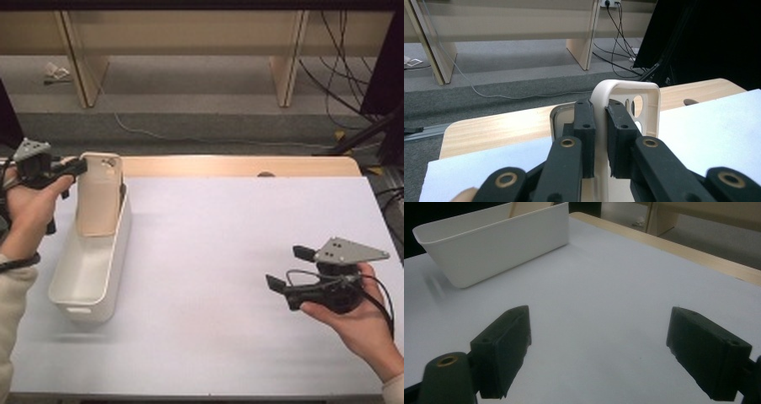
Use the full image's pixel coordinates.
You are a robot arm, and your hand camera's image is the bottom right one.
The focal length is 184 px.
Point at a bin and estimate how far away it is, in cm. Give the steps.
Location: (497, 240)
Edges: (432, 258), (568, 224)
Span in pixels = sqrt((568 - 432)^2 + (258 - 224)^2) = 140 px
Real span: about 26.0 cm
Distance from the camera = focal length * real span / span in pixels = 184 * 26.0 / 140 = 34.2 cm
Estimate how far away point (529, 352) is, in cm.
23.2
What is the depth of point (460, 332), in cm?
25.8
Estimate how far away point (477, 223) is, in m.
0.394
